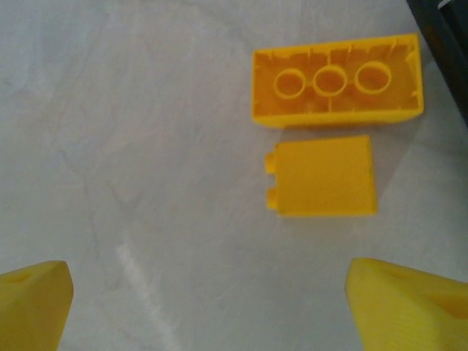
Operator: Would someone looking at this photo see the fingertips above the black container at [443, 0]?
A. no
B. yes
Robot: A
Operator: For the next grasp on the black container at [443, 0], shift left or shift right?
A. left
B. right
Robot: B
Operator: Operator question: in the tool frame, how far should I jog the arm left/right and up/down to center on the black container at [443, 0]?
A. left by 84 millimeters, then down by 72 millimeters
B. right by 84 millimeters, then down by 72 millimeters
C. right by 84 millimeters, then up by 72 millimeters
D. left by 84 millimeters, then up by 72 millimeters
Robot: C
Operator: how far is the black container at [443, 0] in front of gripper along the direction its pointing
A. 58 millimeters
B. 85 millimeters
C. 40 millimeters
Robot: A
